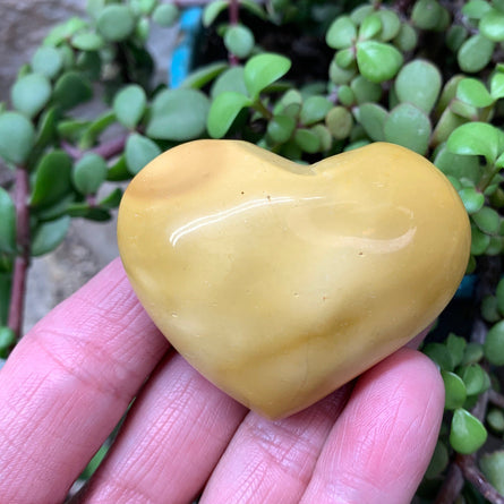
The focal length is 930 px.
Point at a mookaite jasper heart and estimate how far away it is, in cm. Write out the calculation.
Pixel: (291, 263)
Endpoints: (125, 266), (464, 259)
Span in pixels = sqrt((464 - 125)^2 + (266 - 259)^2) = 339 px
Actual span ≈ 6.5 cm
Distance from the camera = focal length * actual span / span in pixels = 930 * 6.5 / 339 = 17.8 cm
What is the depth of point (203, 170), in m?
0.181
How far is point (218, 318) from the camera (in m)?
0.178
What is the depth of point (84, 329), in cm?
20.7
